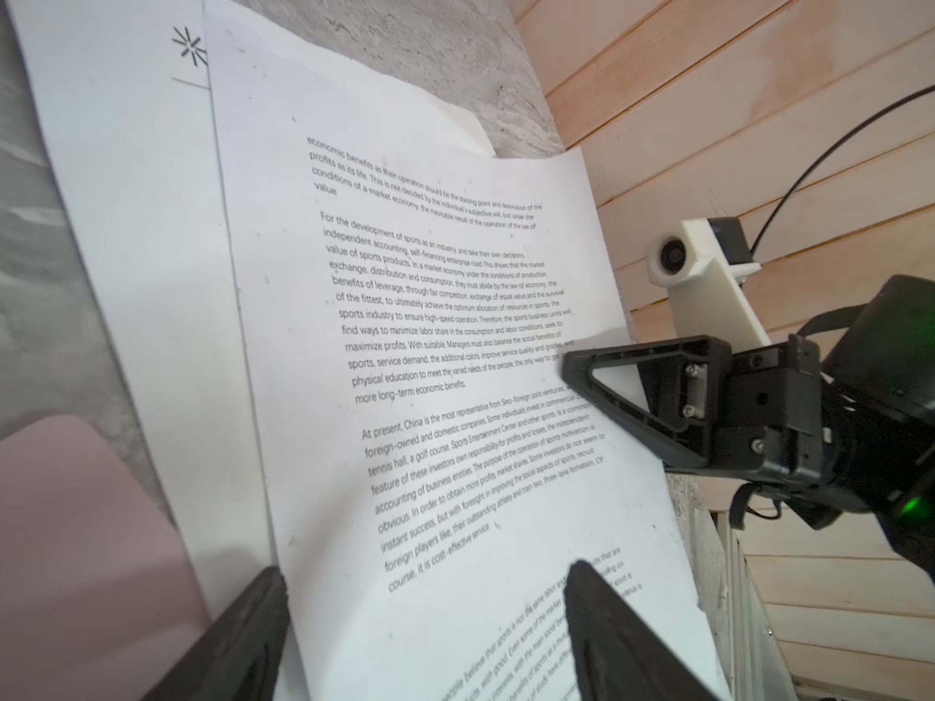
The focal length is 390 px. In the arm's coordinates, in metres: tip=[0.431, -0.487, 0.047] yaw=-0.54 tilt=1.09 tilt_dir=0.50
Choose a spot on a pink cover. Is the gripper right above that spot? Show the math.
Pink cover: pixel (36, 590)
Where the gripper would land: (350, 581)
Offset right in the image ~ -0.068 m
Offset up in the image ~ 0.002 m
Image right, in the arm's axes = (cos(yaw), sin(yaw)) = (cos(-0.54), sin(-0.54)) = (0.858, -0.514)
Image up, in the arm's axes = (-sin(yaw), cos(yaw)) = (0.514, 0.858)
Move = offset right * image right + offset up * image up = -0.068 * (0.858, -0.514) + 0.002 * (0.514, 0.858) = (-0.057, 0.037) m
Target = tip + move = (0.431, -0.487) + (-0.057, 0.037) = (0.374, -0.450) m
Distance to move = sqrt((-0.057)**2 + 0.037**2) = 0.068 m
Lined up (within 0.02 m)? 0.068 >= 0.02, so no
